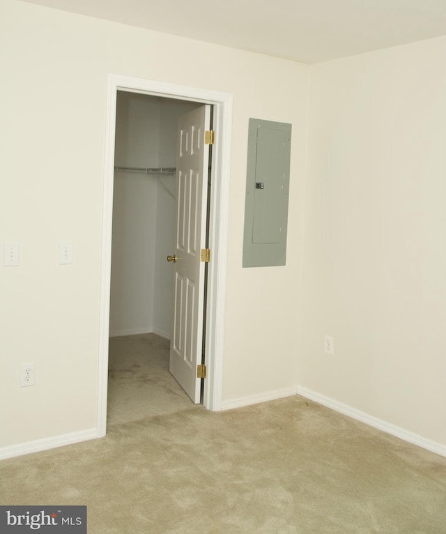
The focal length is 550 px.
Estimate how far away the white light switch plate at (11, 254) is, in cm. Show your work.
Endpoints: (12, 242), (10, 266)
Real size ≈ 13.0 cm
Apparent size = √((12 − 10)² + (266 − 242)²) = 24 px
Distance from the camera = focal length × real size ÷ apparent size = 550 × 13.0 ÷ 24 = 297.9 cm
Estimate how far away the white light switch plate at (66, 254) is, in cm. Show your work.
Endpoints: (65, 242), (65, 265)
Real size ≈ 12.8 cm
Apparent size = 265 − 242 = 23 px
Distance from the camera = focal length × real size ÷ apparent size = 550 × 12.8 ÷ 23 = 306.1 cm
